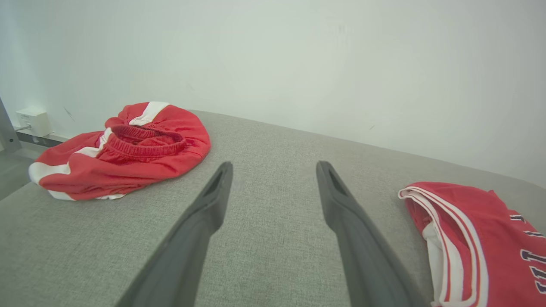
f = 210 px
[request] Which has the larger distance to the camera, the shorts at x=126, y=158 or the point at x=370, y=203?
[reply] point at x=370, y=203
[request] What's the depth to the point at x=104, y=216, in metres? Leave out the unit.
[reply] 0.214
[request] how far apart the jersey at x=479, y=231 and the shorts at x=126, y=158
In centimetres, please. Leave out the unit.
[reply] 42.1
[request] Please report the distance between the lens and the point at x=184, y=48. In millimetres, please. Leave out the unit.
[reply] 601
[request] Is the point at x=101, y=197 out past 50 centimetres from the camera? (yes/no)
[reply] no
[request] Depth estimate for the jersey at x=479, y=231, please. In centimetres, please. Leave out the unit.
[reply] 22.3
